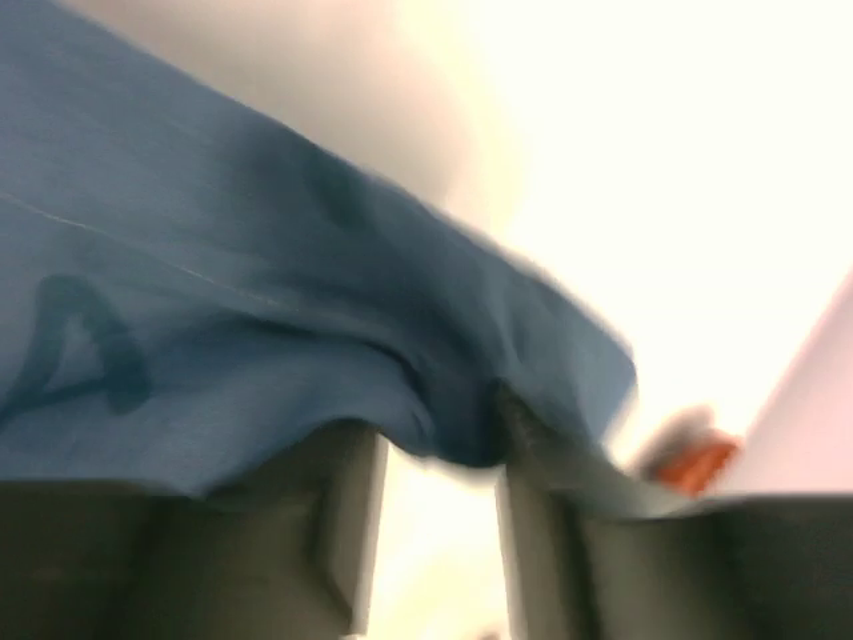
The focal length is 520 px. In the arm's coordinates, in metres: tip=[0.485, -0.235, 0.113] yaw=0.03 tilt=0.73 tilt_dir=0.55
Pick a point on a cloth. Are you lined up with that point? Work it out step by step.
Cloth: at (217, 290)
Where the gripper would land if it went straight down: (436, 388)
Gap right in the image ≈ -0.040 m
Gap up in the image ≈ 0.023 m
Image right, in the arm's axes = (cos(yaw), sin(yaw)) = (cos(0.03), sin(0.03)) = (1.000, 0.030)
Image up, in the arm's axes = (-sin(yaw), cos(yaw)) = (-0.030, 1.000)
Move = gap right × image right + gap up × image up = -0.040 × (1.000, 0.030) + 0.023 × (-0.030, 1.000) = (-0.041, 0.022) m
Goal = tip + move = (0.485, -0.235) + (-0.041, 0.022) = (0.444, -0.213) m
Distance to move = √((-0.041)² + 0.022²) = 0.047 m
Lined up (within 0.02 m)? 0.047 ≥ 0.02, so no
